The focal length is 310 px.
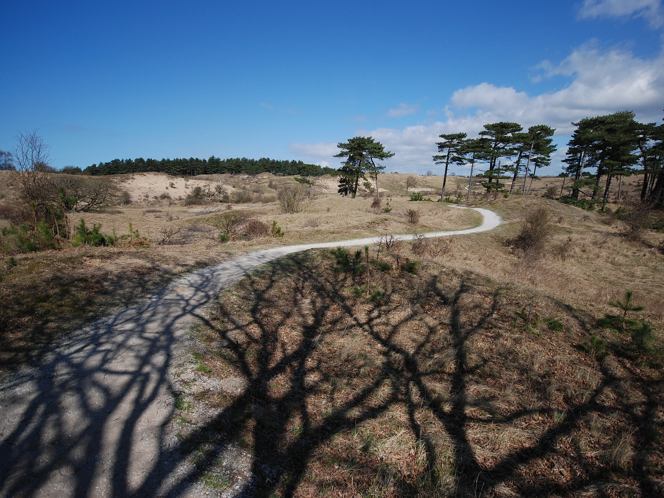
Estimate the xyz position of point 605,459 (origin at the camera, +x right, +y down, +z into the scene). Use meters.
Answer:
(3.24, 2.49, 3.56)

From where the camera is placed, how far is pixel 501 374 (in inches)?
205

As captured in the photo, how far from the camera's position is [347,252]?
34.0 ft

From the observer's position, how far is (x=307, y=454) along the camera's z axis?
354 centimetres

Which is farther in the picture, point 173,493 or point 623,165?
point 623,165

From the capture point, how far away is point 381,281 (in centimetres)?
903

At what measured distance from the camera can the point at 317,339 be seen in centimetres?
599

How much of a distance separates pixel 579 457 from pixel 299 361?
13.0 ft

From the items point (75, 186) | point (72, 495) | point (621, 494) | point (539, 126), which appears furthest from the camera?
point (539, 126)

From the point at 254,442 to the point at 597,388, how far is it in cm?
527

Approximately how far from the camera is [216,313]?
6271 millimetres

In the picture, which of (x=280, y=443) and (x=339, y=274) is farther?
(x=339, y=274)

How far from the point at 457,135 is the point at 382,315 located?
42.0 meters

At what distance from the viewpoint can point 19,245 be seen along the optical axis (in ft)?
30.5

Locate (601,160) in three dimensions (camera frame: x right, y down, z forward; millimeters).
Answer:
(31918, -10447, 35754)

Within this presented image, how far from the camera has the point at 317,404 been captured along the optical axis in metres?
4.35

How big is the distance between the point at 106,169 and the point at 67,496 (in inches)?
3279

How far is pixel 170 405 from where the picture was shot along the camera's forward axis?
150 inches

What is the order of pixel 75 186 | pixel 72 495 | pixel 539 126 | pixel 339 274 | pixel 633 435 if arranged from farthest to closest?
1. pixel 539 126
2. pixel 75 186
3. pixel 339 274
4. pixel 633 435
5. pixel 72 495

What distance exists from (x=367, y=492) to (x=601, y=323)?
6.53 meters

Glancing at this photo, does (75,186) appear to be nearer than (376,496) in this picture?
No

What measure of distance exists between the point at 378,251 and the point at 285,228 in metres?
9.89

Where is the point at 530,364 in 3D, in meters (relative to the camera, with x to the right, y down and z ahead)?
(3.55, 2.06, 5.40)
